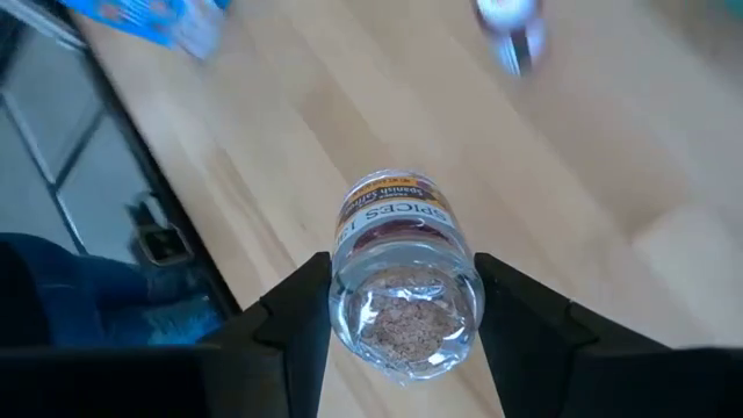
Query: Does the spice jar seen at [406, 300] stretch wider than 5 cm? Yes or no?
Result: no
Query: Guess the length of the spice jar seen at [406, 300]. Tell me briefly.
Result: 6.2 cm or so.
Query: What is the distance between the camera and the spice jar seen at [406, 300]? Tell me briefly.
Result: The spice jar seen at [406, 300] sits about 8.6 cm away.
